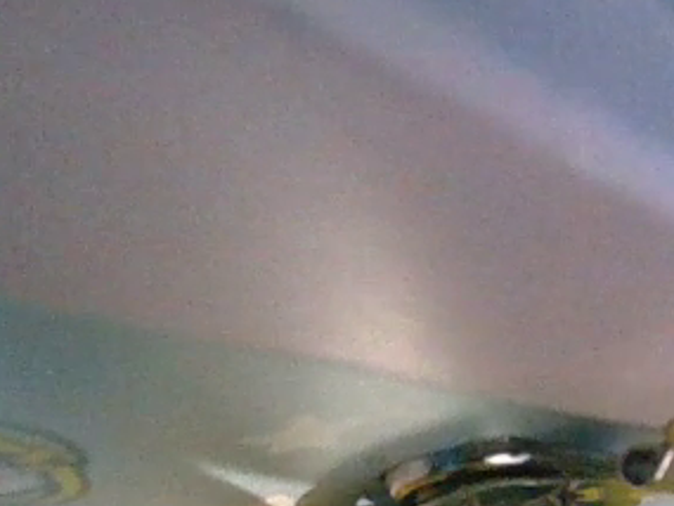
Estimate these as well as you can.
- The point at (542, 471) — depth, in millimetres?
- Looks like 74 mm.
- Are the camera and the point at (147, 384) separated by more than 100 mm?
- no
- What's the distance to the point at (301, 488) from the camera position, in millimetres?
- It's roughly 80 mm from the lens.
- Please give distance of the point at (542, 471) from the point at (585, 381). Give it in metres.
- My estimate is 0.013 m.
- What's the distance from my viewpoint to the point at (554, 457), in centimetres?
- The depth is 7.4 cm.
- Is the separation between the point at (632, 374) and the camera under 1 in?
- no
